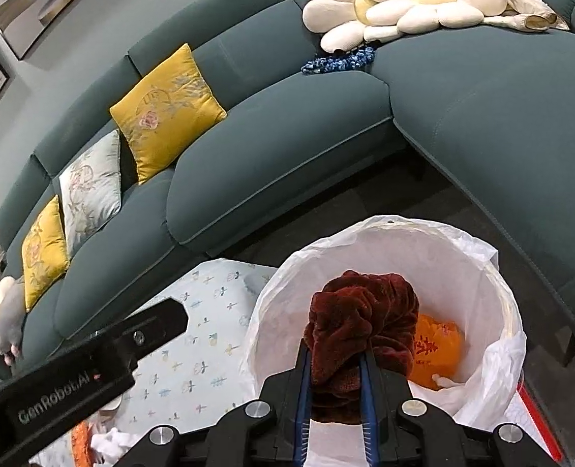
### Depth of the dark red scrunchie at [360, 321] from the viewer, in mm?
That's 111 millimetres.

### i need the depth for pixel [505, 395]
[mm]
Roughly 160 millimetres.

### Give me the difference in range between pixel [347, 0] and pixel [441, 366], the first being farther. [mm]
Close to 631 millimetres.

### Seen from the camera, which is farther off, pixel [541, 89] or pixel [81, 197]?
Farther: pixel [81, 197]

